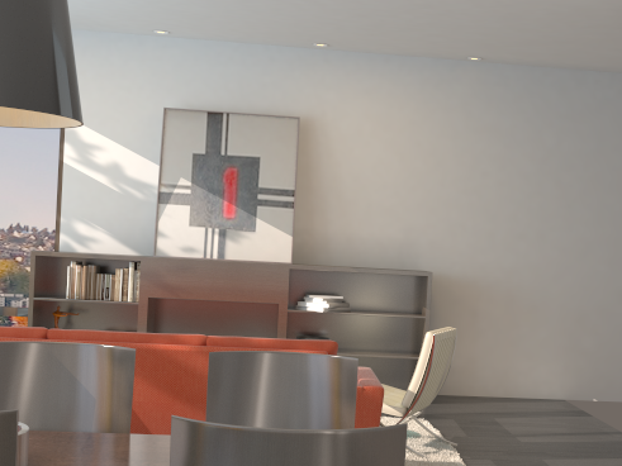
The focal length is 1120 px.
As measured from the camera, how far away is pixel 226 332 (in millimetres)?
9764

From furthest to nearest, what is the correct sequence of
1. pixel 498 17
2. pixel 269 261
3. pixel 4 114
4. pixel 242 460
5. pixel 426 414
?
pixel 269 261
pixel 426 414
pixel 498 17
pixel 4 114
pixel 242 460

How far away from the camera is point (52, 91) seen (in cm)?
283

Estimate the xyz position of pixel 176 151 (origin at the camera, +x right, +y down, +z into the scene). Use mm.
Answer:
(-1178, -721, 10243)

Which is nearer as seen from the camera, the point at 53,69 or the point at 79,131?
the point at 53,69

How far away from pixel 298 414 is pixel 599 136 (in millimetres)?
7521

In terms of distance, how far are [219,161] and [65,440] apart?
6967 millimetres

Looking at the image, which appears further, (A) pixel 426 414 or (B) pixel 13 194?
(B) pixel 13 194

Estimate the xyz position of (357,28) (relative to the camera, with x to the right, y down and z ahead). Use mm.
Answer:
(393, -1687, 9372)

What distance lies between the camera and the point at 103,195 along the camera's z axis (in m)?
10.4

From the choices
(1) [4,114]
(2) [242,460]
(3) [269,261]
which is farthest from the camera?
(3) [269,261]

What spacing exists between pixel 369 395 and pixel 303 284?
4.69m

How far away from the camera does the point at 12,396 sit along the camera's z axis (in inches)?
144

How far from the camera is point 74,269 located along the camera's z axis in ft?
32.1

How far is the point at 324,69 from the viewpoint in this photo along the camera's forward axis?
10477 millimetres

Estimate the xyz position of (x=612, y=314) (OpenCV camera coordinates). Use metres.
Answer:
(2.88, 0.78, 10.49)

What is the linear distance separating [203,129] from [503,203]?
284cm

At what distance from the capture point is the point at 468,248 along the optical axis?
1048cm

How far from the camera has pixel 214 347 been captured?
5.60 meters

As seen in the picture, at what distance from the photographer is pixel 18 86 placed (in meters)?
2.76

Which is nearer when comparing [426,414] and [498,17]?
[498,17]

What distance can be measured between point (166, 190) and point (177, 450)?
8025 mm

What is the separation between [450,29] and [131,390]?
616 cm
